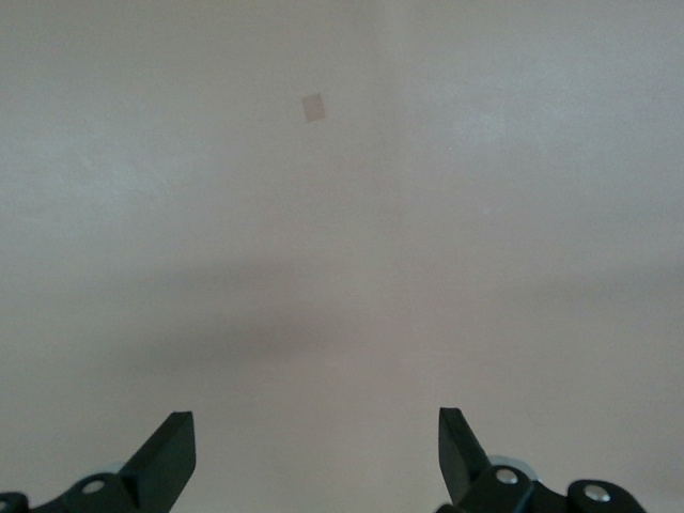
**Work out how far the spot at (653, 266) is from the camera's viewpoint.**
51.3 cm.

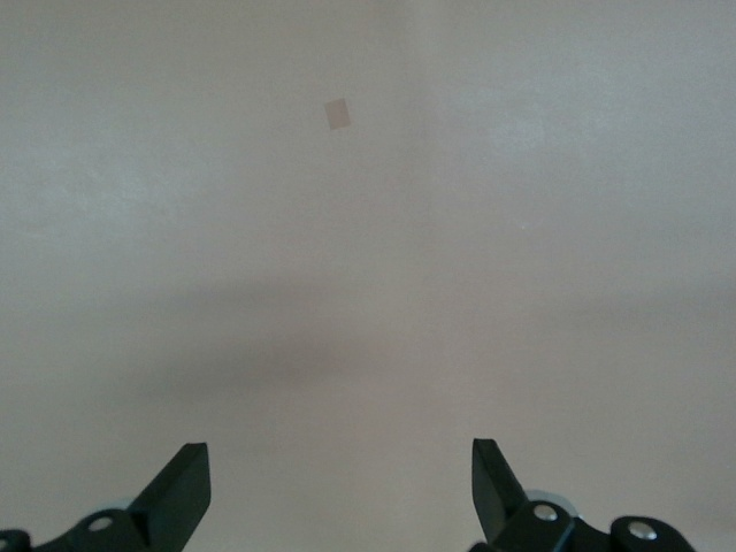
**Work out how far the spot at (508, 64) is from the camera's viewpoint.**
47.2 cm.

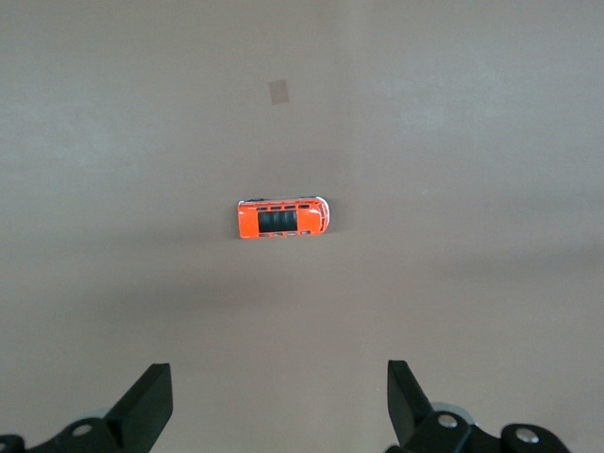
**Work out how far the spot at (141, 404) is from the camera's viewpoint.**
12.2 cm.

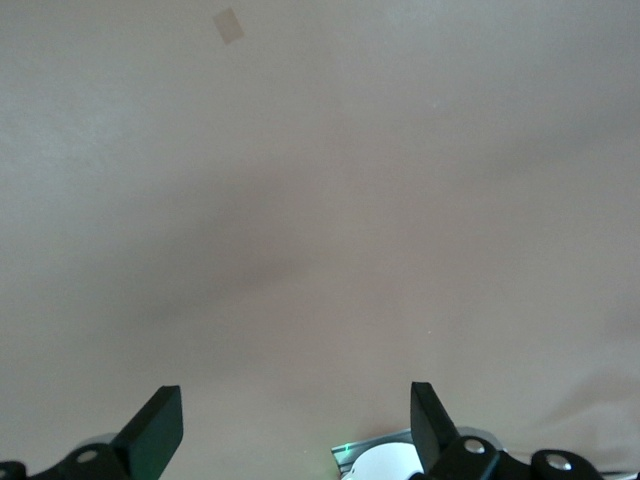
**Work out how far the spot at (575, 70) is from the camera's viewpoint.**
43.1 cm.

